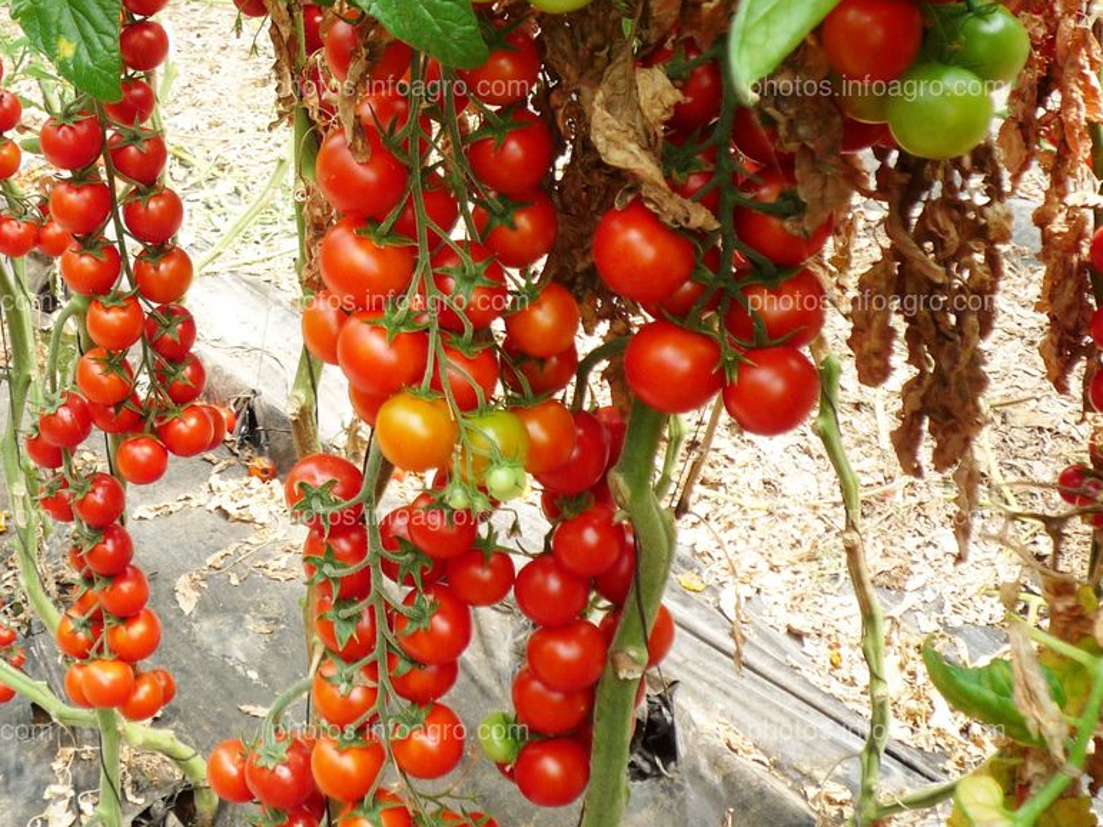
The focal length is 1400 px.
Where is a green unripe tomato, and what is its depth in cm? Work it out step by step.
Position in the image: (940, 110)
Edges: (890, 118), (993, 103)
Size in the image = √((993 − 890)² + (118 − 103)²) = 104 px
Real size ≈ 3.0 cm
Depth = focal length × real size / size in the image = 1400 × 3.0 / 104 = 40.4 cm
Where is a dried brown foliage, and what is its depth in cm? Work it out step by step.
Position in the image: (934, 304)
Edges: (940, 163), (960, 544)
Size in the image = √((960 − 940)² + (544 − 163)²) = 382 px
Real size ≈ 12.6 cm
Depth = focal length × real size / size in the image = 1400 × 12.6 / 382 = 46.2 cm
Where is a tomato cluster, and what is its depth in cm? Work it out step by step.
Position in the image: (570, 623)
Edges: (538, 803), (610, 408)
Size in the image = √((610 − 538)² + (803 − 408)²) = 402 px
Real size ≈ 16.3 cm
Depth = focal length × real size / size in the image = 1400 × 16.3 / 402 = 56.8 cm
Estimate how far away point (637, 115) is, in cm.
43.8
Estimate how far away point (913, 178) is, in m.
0.46
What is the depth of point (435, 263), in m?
0.50
